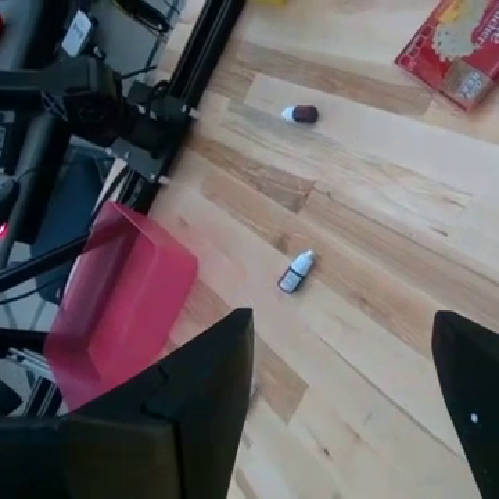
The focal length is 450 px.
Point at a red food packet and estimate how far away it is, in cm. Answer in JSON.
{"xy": [476, 33], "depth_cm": 37.5}
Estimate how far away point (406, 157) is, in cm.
41.2
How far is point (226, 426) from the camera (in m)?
0.082
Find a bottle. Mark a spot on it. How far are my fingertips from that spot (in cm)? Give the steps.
Where the fingertips would meet: pixel (347, 329), depth ≈ 10.9 cm
Bottle: pixel (300, 268), depth ≈ 44.4 cm
Ahead = object depth − fingertip depth = 44.4 − 10.9 = 33.5 cm
Right of the fingertips ≈ -1.4 cm
Down from the fingertips ≈ -0.3 cm
Distance = √(ahead² + right² + down²) = √(33.5² + (-1.4)² + (-0.3)²) = 33.5 cm
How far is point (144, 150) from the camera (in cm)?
67.6
